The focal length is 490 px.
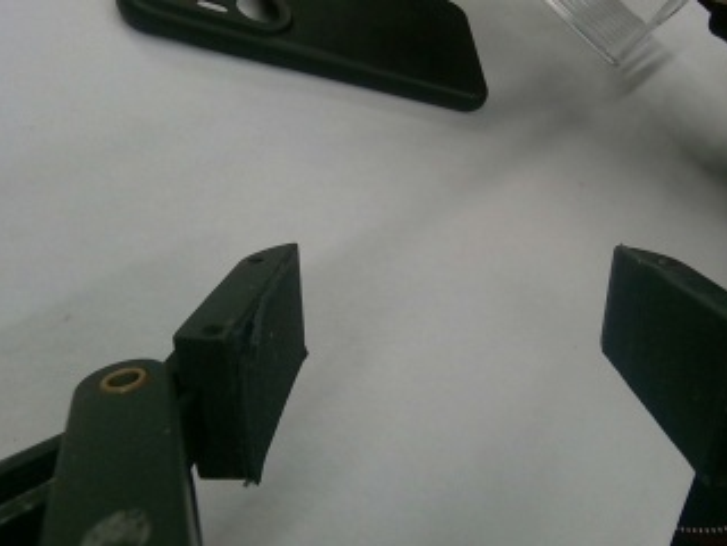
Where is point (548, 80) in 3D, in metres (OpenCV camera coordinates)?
(0.111, -0.115, 0.286)

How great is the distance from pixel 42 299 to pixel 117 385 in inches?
3.46

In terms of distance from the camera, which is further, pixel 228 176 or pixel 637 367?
pixel 228 176

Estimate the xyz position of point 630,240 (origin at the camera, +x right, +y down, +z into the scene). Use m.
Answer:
(0.138, -0.017, 0.244)

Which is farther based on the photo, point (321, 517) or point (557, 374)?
point (557, 374)

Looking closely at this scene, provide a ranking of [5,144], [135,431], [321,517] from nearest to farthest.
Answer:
[135,431], [321,517], [5,144]

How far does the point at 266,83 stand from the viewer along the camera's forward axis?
8.16 inches

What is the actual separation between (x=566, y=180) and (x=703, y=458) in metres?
0.199

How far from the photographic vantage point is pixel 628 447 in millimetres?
184

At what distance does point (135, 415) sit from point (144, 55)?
17.2 centimetres

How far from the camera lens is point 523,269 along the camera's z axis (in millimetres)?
208

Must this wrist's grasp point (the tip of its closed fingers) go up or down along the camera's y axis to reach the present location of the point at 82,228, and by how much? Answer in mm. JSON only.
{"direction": "up", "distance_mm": 21}

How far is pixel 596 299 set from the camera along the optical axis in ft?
0.708

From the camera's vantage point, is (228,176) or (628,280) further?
(228,176)

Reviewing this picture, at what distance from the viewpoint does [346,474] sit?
0.146m

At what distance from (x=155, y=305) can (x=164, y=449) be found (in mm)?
103

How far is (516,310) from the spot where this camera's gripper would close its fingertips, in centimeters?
9.5

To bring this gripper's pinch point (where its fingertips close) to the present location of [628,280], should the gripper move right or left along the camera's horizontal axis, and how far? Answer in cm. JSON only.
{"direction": "right", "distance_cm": 3.4}

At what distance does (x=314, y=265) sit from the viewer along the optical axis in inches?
6.89

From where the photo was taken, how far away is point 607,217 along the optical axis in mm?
246

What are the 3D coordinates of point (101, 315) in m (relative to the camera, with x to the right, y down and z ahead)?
(-0.073, 0.012, 0.145)

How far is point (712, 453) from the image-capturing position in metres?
0.071

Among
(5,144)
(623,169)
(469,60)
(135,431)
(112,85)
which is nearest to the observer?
(135,431)

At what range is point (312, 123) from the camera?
205mm

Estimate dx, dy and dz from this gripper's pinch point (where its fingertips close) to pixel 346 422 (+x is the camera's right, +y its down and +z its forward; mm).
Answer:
(-24, 39, 41)

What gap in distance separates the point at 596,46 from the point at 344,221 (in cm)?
25.9

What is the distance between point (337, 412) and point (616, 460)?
0.111 meters
